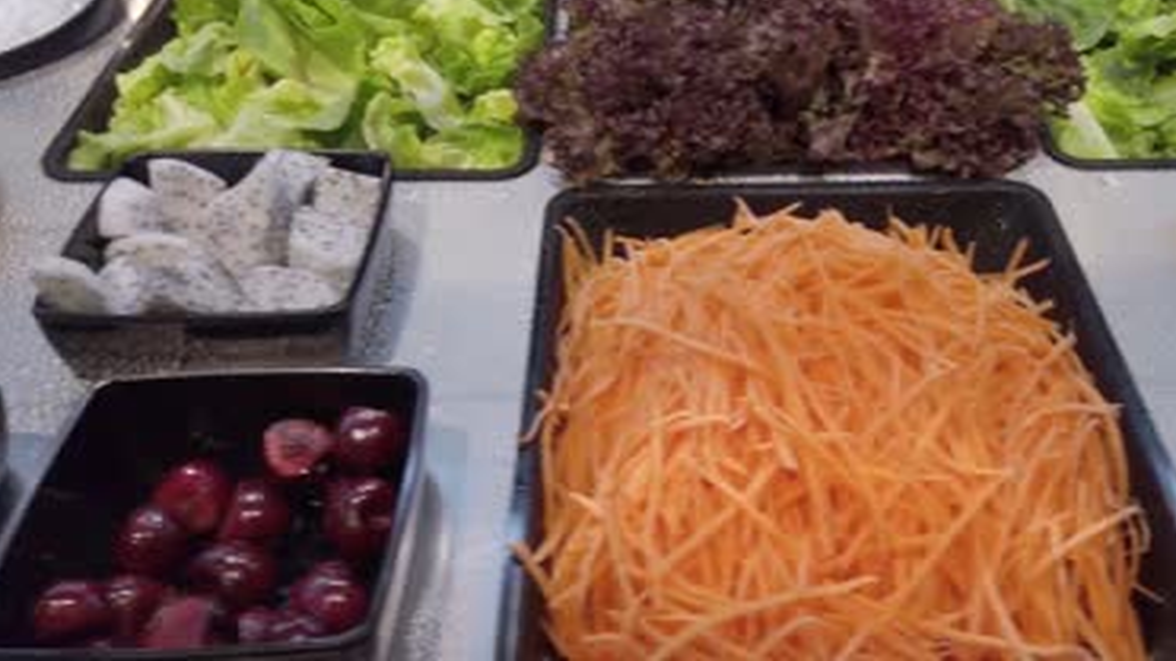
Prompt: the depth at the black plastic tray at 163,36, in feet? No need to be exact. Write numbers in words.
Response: five feet

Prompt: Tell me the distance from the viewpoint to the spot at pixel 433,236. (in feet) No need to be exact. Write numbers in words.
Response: four feet

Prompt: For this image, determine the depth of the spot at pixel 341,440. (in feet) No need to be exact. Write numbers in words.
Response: three feet

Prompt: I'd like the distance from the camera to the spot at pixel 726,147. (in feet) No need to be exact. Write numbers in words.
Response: four feet

